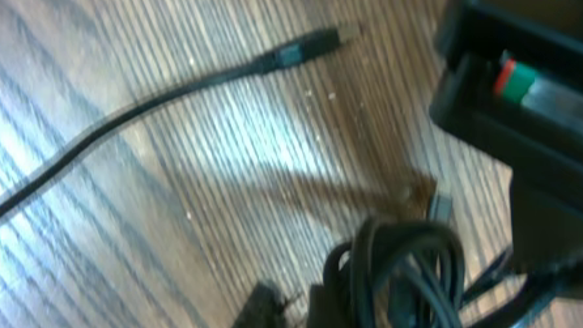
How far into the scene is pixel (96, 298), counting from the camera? 18cm
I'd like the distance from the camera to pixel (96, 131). 17cm
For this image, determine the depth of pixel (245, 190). 18cm
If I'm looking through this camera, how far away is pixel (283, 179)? 19cm
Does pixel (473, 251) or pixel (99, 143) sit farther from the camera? pixel (473, 251)
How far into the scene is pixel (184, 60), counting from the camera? 17cm
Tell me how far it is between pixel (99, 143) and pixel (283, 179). 8cm
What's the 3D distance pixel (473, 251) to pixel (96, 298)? 18cm
